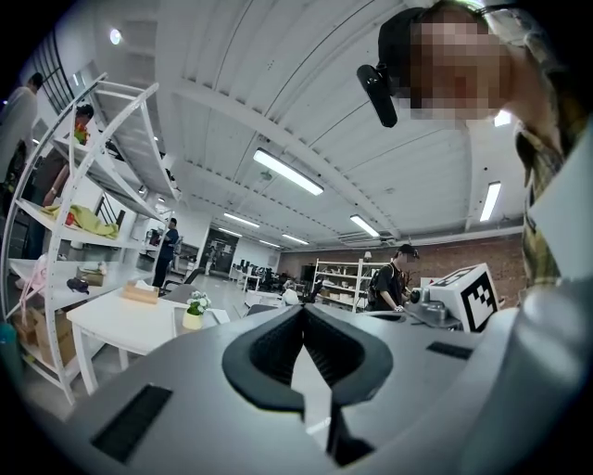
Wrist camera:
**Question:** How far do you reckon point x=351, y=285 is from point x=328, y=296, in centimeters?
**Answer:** 95.5 cm

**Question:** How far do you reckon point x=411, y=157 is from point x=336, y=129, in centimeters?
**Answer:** 116.1 cm

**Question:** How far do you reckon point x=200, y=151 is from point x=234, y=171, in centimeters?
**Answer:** 82.6 cm

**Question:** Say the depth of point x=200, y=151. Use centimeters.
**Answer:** 222.1 cm

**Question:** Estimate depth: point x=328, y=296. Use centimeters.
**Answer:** 480.4 cm

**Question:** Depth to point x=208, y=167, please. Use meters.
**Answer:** 2.690 m

